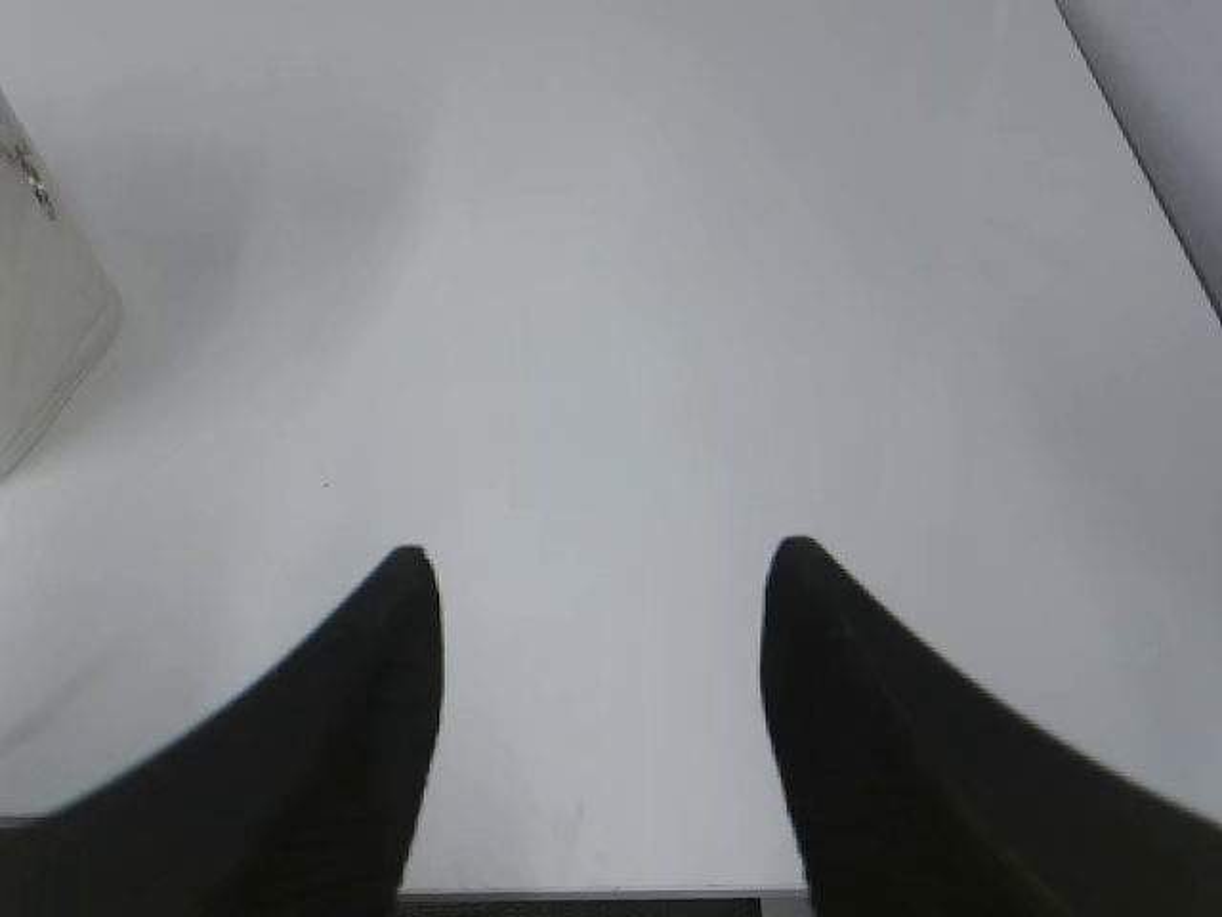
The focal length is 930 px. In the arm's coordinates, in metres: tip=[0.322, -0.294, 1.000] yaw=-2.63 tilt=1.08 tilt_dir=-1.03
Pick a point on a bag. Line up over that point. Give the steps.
Bag: at (58, 297)
Going straight down, the gripper lands: below the image
Offset right in the image ≈ -0.229 m
Offset up in the image ≈ 0.231 m
Image right, in the arm's axes = (cos(yaw), sin(yaw)) = (cos(-2.63), sin(-2.63)) = (-0.872, -0.490)
Image up, in the arm's axes = (-sin(yaw), cos(yaw)) = (0.490, -0.872)
Move = offset right · image right + offset up · image up = -0.229 · (-0.872, -0.490) + 0.231 · (0.490, -0.872) = (0.313, -0.089) m
Goal = tip + move = (0.322, -0.294) + (0.313, -0.089) = (0.635, -0.383) m
Length of the move = √(0.313² + (-0.089)²) = 0.325 m
Lined up before the move (within 0.02 m)? 0.325 ≥ 0.02, so no
